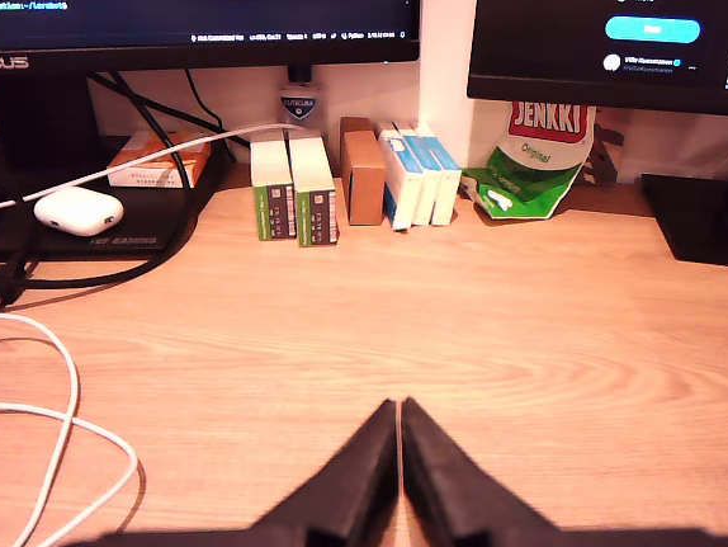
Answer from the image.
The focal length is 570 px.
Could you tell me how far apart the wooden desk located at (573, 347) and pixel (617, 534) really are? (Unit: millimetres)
326
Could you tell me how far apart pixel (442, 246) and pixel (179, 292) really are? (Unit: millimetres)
211
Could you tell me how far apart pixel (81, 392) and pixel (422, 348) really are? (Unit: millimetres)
199
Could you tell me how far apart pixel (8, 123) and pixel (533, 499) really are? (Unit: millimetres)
526
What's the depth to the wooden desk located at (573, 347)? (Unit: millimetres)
361
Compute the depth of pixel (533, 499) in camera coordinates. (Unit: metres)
0.263
